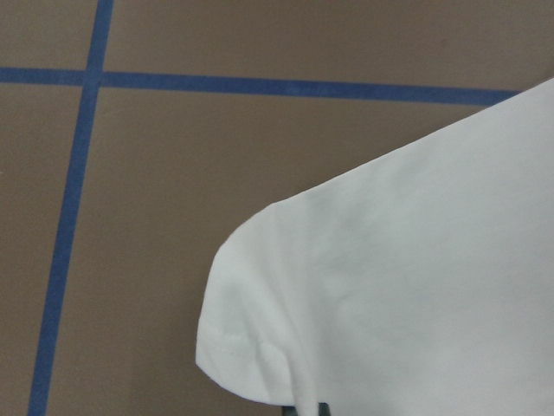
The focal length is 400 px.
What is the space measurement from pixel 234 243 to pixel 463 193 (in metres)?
0.13

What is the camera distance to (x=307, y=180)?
0.23 meters

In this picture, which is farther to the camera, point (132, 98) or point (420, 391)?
point (132, 98)

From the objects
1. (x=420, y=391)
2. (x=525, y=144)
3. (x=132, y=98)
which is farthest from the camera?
(x=132, y=98)

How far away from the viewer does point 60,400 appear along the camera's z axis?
21.9cm

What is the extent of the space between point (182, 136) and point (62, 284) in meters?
0.11

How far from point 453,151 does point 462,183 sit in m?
0.02

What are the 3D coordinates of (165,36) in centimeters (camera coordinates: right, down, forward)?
(-6.9, -10.7, 24.9)

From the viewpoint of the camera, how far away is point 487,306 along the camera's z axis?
0.685ft

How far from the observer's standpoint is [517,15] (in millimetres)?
241

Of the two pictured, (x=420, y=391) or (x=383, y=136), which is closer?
(x=420, y=391)

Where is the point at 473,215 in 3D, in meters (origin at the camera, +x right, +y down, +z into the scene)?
(0.106, 0.003, 0.217)

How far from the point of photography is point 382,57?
241mm

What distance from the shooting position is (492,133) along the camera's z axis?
22.5cm

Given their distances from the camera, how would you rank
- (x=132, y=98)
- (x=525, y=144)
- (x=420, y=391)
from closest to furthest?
(x=420, y=391), (x=525, y=144), (x=132, y=98)

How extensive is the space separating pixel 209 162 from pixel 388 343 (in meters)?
0.14

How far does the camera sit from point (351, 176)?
223 millimetres

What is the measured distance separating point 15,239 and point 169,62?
13.8 cm

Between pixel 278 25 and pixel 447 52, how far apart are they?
0.338ft

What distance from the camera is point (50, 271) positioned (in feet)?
0.76

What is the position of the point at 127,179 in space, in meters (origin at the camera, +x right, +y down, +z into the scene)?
(-0.088, -0.018, 0.236)

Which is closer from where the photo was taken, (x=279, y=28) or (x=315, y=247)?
(x=315, y=247)

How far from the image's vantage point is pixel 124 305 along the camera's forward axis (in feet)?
0.74
